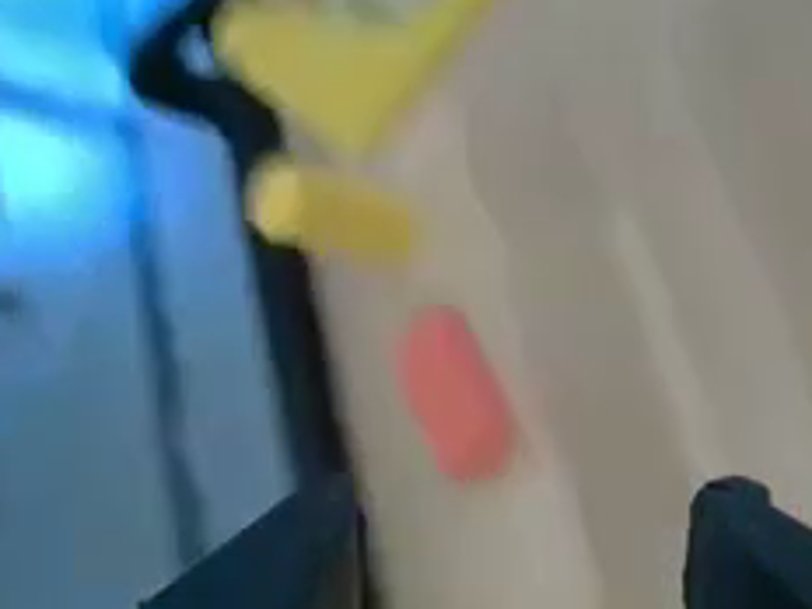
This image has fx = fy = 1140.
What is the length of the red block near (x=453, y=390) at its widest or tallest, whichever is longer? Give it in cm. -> 6.5
